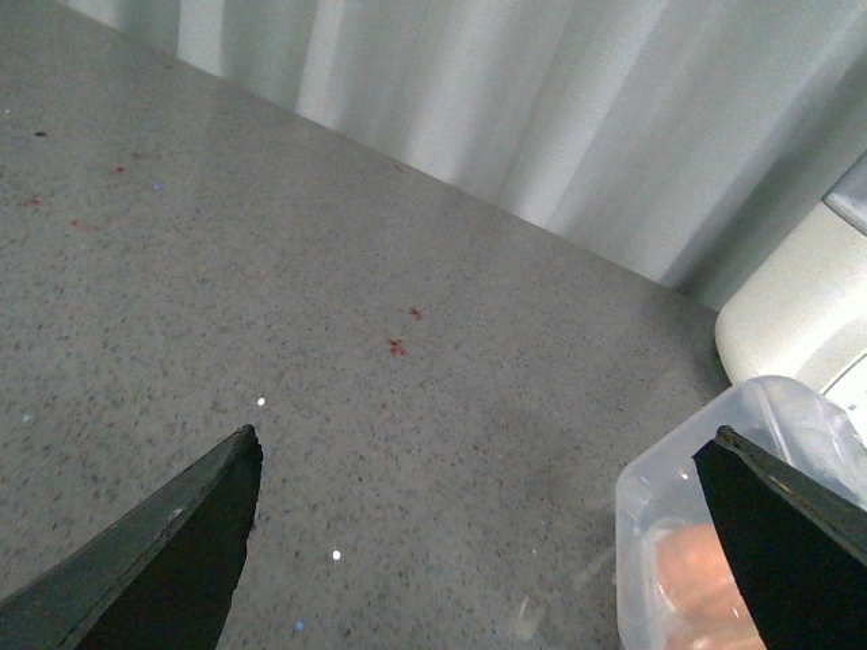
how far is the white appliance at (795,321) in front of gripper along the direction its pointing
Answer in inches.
Around 11.0in forward.

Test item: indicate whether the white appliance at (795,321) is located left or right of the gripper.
Right, that's it.

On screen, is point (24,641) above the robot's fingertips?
No.

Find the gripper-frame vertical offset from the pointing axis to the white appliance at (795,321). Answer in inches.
Move 5.0in down.

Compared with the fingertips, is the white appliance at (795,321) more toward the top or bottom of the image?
The white appliance at (795,321) is closer to the top edge than the fingertips.

